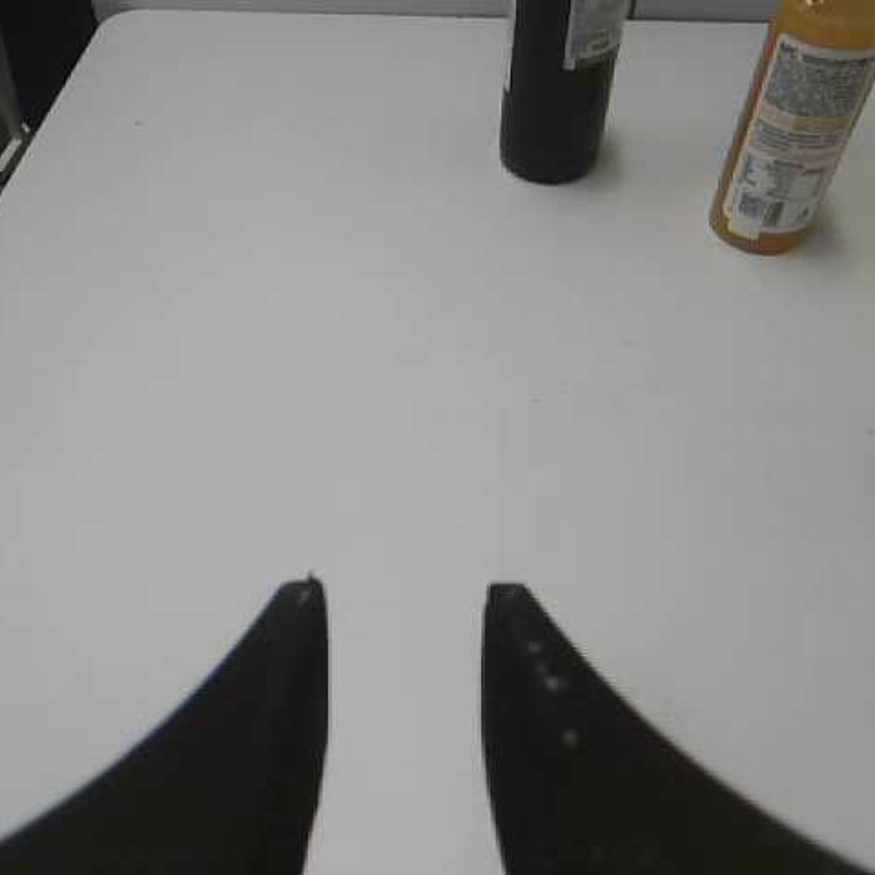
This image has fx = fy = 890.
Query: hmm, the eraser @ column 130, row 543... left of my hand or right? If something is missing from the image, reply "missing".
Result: missing
